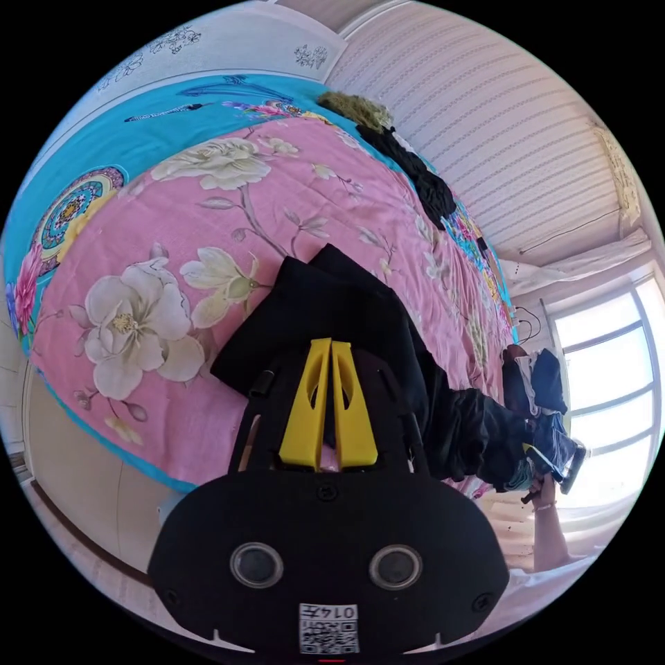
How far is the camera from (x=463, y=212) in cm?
102.0

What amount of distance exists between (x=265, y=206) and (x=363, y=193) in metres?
0.227

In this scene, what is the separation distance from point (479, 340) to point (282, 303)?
58.2cm

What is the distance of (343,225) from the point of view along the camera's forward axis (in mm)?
255

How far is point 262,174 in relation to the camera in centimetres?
20.1

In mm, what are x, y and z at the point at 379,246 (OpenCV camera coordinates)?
(73, -148, 286)

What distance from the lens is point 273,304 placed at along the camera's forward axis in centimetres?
16.3

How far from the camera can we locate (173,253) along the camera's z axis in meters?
0.125

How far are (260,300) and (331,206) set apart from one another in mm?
200

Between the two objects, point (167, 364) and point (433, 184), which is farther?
point (433, 184)

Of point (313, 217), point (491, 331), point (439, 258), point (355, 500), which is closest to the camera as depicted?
point (355, 500)

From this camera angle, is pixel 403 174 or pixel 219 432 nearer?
pixel 219 432

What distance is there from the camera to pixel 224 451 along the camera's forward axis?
127 mm

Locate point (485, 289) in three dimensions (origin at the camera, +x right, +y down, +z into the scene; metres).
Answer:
(0.629, -0.204, 0.649)

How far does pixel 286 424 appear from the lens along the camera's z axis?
0.070 meters

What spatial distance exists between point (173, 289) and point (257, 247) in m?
0.089

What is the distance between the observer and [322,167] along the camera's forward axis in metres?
0.275

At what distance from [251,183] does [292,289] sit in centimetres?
16.4

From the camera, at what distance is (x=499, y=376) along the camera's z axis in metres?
0.543

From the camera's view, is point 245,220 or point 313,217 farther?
point 313,217

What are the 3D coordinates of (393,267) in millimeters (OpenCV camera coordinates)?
(97, -116, 295)

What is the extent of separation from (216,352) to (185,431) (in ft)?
0.227

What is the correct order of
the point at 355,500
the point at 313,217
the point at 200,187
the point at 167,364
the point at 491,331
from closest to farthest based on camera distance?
the point at 355,500 < the point at 167,364 < the point at 200,187 < the point at 313,217 < the point at 491,331
